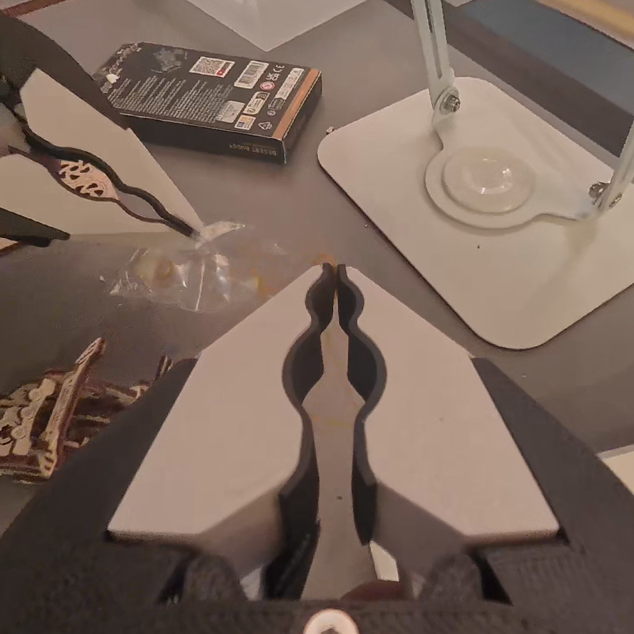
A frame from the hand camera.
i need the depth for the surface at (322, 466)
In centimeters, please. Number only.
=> 24.5
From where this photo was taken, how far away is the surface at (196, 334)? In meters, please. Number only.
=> 0.293
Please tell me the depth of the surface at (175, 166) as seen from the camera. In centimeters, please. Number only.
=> 37.3
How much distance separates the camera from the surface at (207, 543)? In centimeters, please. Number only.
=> 6.4
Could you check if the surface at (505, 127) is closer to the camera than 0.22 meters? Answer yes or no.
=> No
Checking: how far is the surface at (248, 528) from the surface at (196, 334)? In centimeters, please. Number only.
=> 23.6
